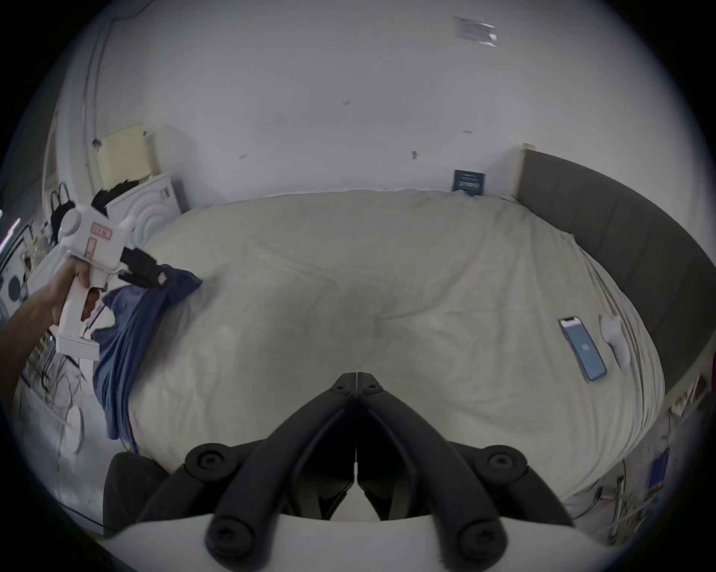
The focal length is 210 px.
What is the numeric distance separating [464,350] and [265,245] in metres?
0.541

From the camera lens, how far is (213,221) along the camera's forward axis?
814 mm

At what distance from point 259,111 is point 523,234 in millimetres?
1344

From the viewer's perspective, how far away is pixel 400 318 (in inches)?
13.14

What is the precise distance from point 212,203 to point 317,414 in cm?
162.0

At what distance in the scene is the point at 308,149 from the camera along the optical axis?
37.37 inches

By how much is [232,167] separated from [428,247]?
4.121 feet

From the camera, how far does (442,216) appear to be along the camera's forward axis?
0.639 metres

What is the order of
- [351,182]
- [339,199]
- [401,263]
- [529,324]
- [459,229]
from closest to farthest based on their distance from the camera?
[529,324], [401,263], [459,229], [339,199], [351,182]

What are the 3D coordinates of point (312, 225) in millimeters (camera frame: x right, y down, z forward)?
(-142, -189, 633)

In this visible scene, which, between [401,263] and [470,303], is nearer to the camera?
[470,303]

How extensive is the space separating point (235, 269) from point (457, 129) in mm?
1136

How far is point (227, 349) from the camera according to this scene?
0.984 feet

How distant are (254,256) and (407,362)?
0.453 metres

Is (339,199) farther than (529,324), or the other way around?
(339,199)

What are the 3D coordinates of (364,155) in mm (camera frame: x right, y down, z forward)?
(33, -667, 950)

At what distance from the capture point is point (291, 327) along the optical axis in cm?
33.3

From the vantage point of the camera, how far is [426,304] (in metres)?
0.352

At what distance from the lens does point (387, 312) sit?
0.345 m

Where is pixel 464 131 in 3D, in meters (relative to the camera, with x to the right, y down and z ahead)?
(0.531, -0.776, 0.787)

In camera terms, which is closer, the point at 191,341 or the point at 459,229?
the point at 191,341

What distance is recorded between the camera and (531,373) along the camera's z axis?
227mm

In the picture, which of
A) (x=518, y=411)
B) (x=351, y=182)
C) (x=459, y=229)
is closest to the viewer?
(x=518, y=411)
